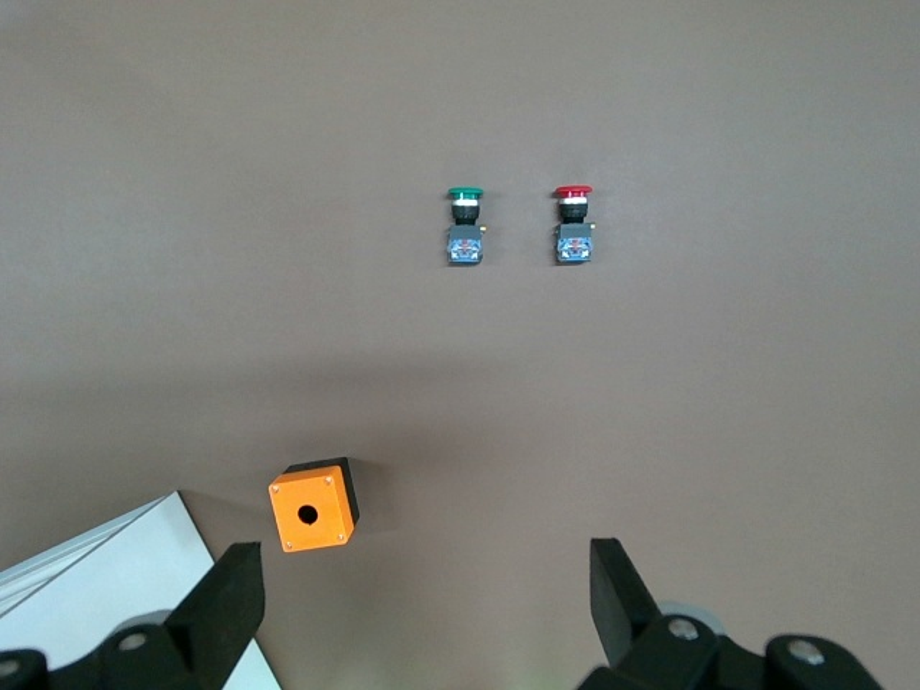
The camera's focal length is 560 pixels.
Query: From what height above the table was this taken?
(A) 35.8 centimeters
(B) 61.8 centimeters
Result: B
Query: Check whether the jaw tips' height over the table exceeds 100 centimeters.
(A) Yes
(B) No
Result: B
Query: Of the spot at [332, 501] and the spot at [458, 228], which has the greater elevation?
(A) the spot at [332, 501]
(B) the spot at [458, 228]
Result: A
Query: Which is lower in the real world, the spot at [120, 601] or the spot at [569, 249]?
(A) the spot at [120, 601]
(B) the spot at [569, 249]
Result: B
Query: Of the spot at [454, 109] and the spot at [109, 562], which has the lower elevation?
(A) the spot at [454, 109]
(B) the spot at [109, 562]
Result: A
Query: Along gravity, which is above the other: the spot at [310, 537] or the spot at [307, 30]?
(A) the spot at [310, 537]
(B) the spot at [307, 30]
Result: A
